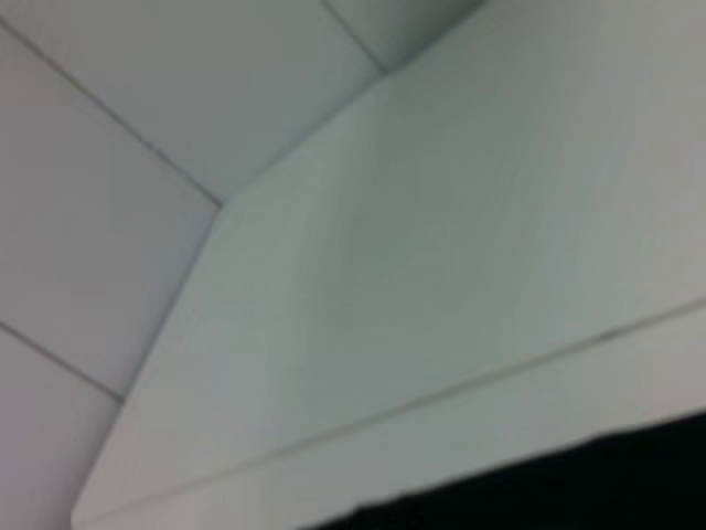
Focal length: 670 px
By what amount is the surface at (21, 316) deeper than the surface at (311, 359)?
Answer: 11.1 inches.
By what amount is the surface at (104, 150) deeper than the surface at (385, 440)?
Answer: 23.7 inches.
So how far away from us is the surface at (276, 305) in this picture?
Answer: 29.6 inches.
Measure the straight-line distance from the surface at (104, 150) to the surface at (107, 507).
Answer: 22.1 inches.
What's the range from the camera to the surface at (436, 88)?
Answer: 31.5 inches.
